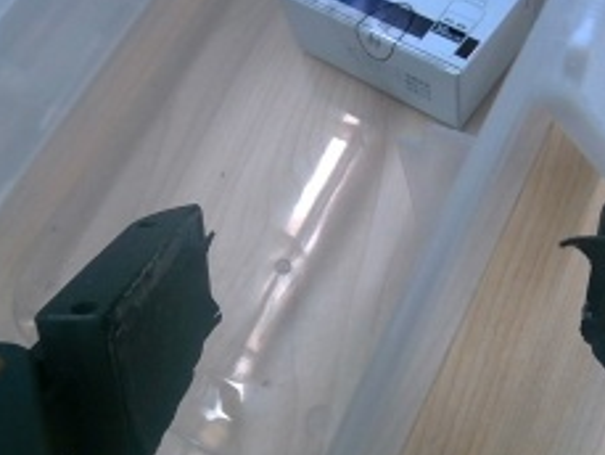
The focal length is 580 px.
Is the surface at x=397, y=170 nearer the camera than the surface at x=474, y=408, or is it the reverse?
the surface at x=474, y=408
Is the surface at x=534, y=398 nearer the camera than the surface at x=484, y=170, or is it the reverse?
the surface at x=534, y=398
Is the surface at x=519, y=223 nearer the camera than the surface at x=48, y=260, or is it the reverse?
the surface at x=519, y=223
